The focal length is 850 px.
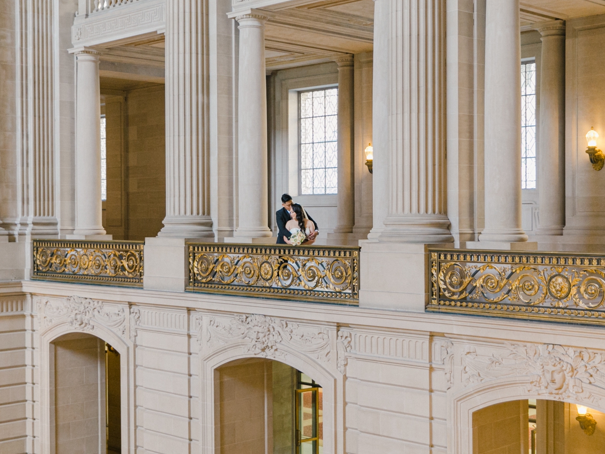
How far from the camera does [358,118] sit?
1755 cm

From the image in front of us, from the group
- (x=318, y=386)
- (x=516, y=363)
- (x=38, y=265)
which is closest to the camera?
(x=516, y=363)

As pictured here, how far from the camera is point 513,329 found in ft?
28.0

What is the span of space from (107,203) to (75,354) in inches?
287

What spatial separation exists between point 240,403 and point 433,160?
483 centimetres

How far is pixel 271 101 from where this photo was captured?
1958 centimetres

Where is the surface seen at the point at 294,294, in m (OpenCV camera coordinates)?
(-0.10, 0.85, 10.75)

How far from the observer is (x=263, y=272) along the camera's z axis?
36.8ft

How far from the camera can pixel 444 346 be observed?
9.32 meters

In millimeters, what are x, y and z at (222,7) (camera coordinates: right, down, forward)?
(-1224, -3337, 12872)

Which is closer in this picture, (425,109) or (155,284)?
(425,109)

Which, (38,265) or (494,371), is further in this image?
(38,265)

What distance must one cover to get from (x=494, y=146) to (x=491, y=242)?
3.68 ft

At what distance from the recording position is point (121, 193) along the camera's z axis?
22031 millimetres

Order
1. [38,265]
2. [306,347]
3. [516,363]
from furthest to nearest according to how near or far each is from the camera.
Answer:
[38,265] > [306,347] > [516,363]

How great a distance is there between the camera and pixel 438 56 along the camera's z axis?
1005 cm

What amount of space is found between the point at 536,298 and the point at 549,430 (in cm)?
677

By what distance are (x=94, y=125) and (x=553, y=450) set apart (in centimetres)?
1000

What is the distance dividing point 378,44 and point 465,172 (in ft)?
6.92

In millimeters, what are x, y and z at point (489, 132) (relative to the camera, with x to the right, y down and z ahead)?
(2203, -1111, 10001)

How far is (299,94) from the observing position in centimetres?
1946

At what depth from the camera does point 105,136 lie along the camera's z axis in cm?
2240

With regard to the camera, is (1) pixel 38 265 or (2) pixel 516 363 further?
(1) pixel 38 265
